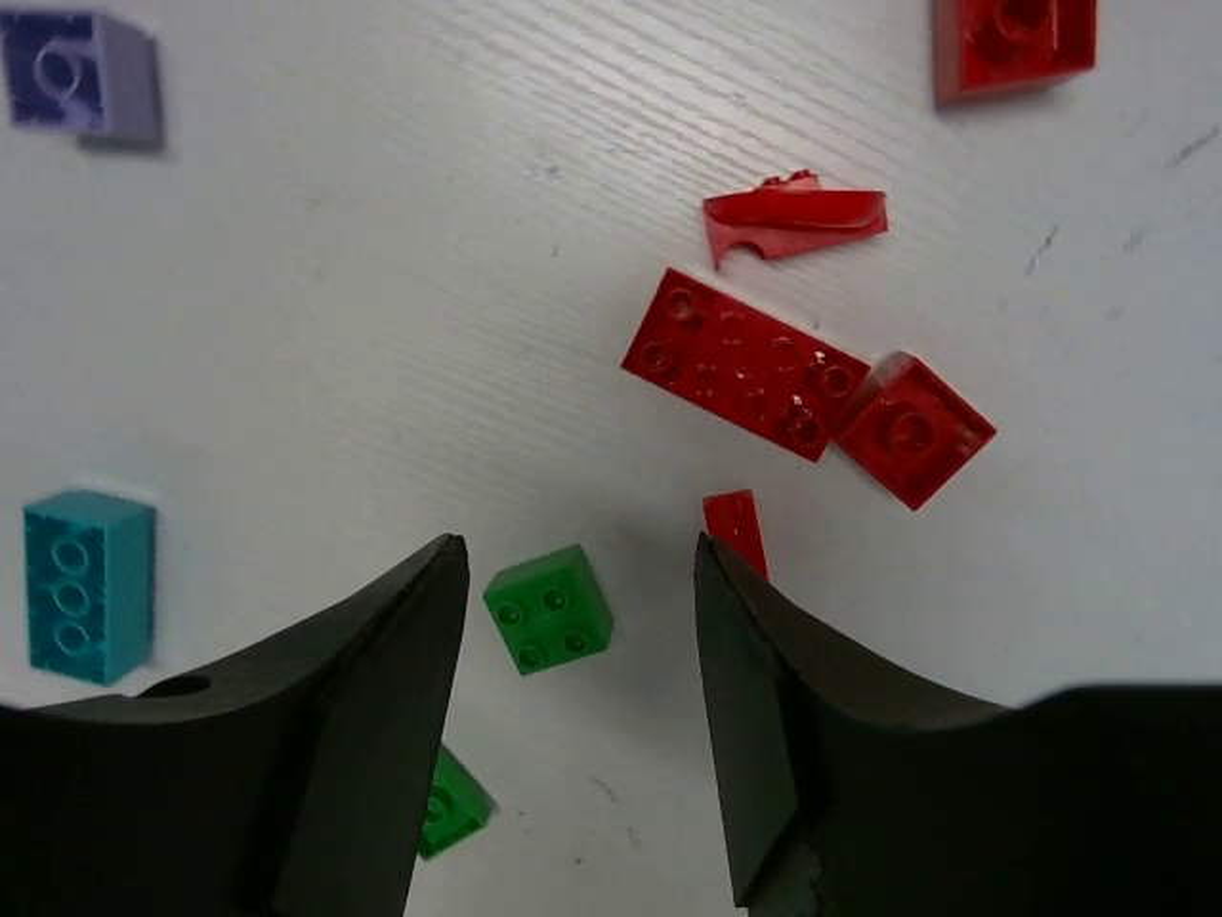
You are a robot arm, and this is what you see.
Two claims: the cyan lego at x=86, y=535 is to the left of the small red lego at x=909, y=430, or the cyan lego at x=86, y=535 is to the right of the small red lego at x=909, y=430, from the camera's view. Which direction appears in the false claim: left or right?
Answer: right
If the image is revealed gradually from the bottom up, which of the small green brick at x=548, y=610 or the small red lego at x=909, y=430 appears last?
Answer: the small red lego
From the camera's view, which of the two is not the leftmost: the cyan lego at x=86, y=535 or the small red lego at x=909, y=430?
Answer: the small red lego
